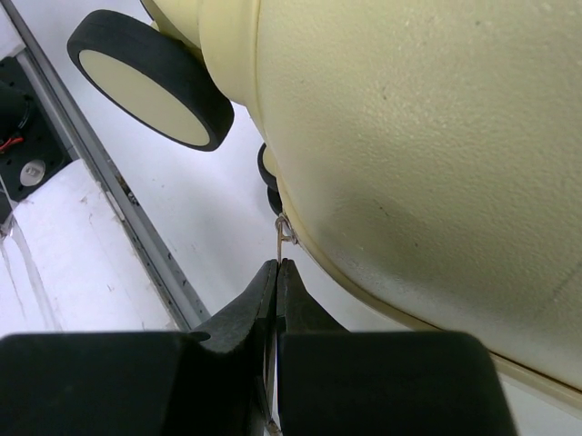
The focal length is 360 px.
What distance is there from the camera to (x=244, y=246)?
28.2cm

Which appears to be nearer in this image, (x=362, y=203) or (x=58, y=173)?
(x=362, y=203)

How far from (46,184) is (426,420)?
1.386 feet

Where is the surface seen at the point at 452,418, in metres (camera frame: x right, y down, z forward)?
(0.013, 0.017, 0.030)

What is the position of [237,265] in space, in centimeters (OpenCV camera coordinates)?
(-4.3, 3.7, 27.8)

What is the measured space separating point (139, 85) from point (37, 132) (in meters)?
0.34

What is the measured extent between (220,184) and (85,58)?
0.596 ft

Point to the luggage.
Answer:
[409,136]

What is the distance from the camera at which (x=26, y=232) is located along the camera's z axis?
0.35m

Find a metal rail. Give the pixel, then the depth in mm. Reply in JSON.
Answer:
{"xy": [100, 173], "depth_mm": 356}

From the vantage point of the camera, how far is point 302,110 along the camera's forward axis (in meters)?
0.09

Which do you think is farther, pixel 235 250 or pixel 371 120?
pixel 235 250

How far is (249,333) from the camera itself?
7.6 cm

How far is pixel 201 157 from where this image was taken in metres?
0.32

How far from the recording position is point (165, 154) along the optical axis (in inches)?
13.16

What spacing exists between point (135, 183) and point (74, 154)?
9.0cm

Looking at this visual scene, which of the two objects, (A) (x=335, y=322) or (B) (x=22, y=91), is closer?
(A) (x=335, y=322)

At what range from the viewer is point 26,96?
40.2 cm

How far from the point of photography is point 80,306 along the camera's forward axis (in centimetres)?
29.9
